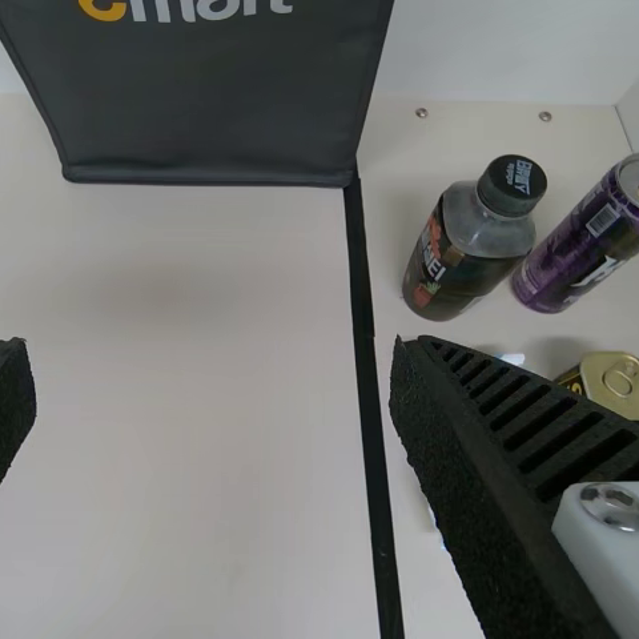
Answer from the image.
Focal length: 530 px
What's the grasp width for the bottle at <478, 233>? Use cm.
7.7
